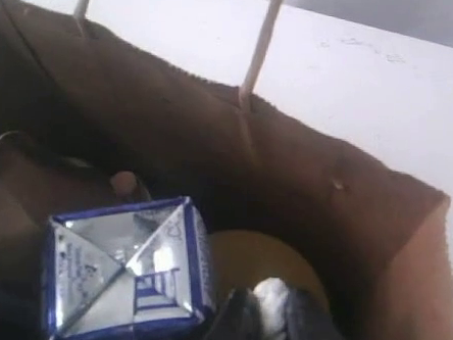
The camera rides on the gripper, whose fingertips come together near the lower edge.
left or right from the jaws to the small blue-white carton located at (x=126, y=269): Left
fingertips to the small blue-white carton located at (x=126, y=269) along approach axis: 0.03 metres
